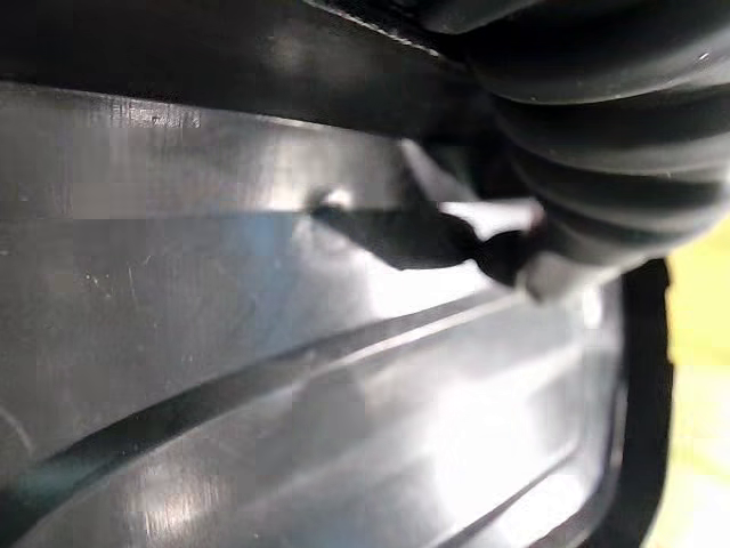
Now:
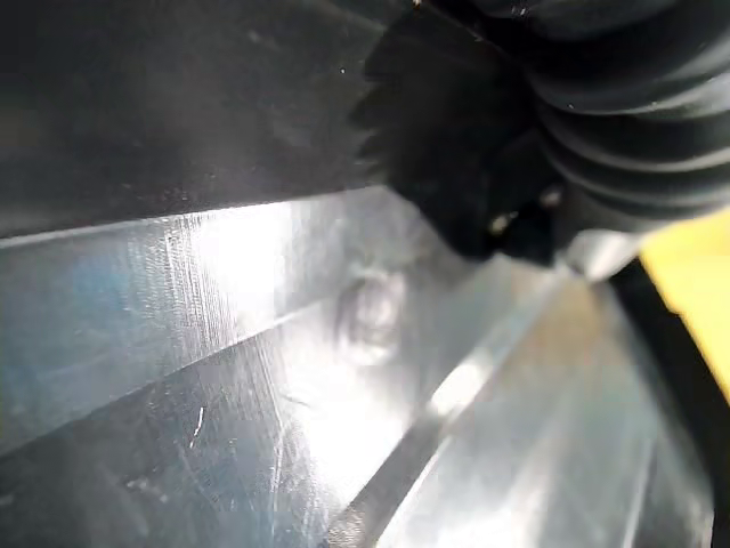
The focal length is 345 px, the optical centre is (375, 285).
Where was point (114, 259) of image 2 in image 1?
out of view
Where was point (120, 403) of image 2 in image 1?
out of view
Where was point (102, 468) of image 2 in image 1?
out of view
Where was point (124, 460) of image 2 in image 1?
out of view
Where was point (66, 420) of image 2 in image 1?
out of view
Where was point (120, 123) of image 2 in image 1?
out of view
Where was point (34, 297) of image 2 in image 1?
out of view
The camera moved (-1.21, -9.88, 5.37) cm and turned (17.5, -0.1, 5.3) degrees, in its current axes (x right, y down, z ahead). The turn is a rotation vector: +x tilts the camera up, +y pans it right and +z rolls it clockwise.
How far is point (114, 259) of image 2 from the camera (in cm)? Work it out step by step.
In image 1: out of view, so can't triangulate
Depth ≈ 4.7 cm
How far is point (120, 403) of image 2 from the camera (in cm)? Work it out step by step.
In image 1: out of view, so can't triangulate
Depth ≈ 4.5 cm
